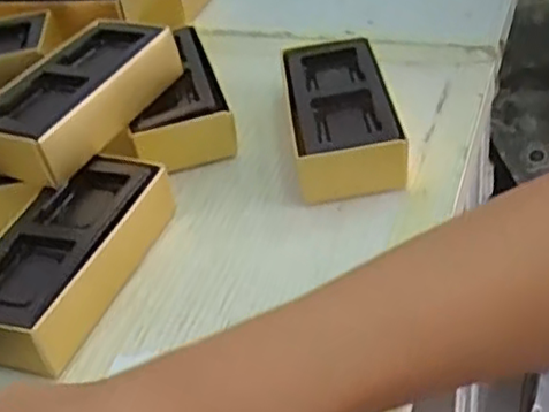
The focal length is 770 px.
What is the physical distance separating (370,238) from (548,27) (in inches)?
24.47

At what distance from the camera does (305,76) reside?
453 millimetres

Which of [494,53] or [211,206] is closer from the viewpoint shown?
[211,206]

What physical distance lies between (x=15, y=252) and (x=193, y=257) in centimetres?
8.3

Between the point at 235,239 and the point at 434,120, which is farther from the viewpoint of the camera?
the point at 434,120

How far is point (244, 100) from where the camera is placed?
0.506m

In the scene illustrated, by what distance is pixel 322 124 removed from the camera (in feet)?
1.363

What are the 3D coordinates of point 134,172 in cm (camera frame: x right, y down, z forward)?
(-7.1, -1.7, 39.8)

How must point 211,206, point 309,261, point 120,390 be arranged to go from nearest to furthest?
point 120,390
point 309,261
point 211,206

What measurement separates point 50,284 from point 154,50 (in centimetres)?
14.6

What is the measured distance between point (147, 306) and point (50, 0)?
0.763ft

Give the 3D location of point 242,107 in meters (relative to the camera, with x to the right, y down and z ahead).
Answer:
(-0.021, -0.064, 0.502)

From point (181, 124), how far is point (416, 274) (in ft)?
0.765

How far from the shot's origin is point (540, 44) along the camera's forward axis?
2.934 ft

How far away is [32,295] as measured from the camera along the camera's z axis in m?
0.351

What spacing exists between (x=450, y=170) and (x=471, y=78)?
9.6 centimetres

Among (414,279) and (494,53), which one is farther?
(494,53)

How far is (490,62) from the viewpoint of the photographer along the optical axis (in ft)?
1.575

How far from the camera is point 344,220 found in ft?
1.296

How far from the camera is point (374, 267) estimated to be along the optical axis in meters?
0.224

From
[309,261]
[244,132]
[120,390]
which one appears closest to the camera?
[120,390]

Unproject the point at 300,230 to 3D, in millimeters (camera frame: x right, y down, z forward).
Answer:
(14, 13, 395)

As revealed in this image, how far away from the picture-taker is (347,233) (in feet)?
1.277
